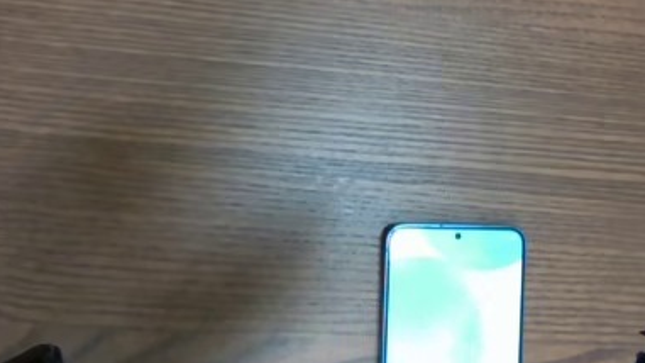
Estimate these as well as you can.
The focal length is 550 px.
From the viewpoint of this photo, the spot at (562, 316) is 29.8 cm away.
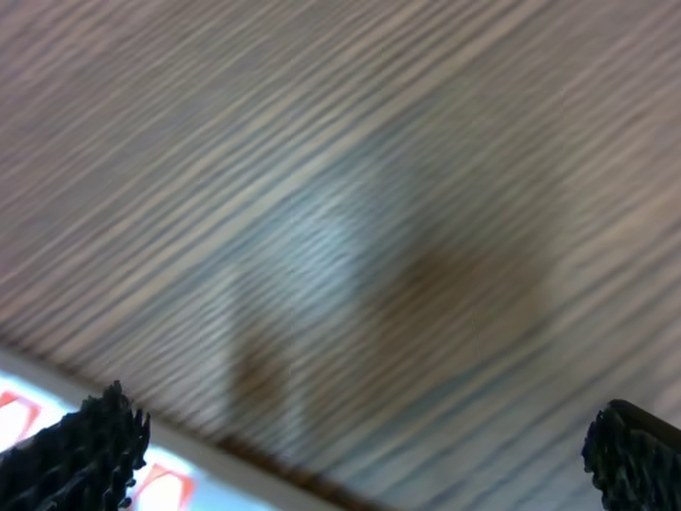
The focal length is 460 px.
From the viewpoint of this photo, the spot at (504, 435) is 15.6 cm away.
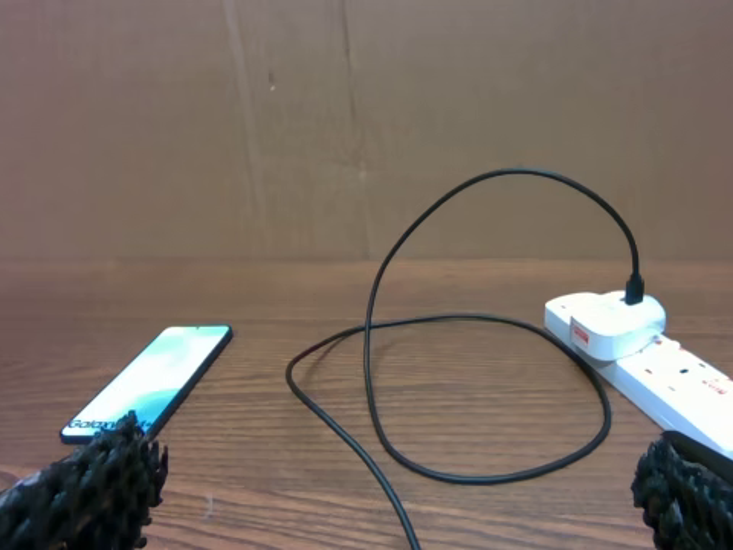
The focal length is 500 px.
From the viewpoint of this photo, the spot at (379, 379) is 42.5 cm away.
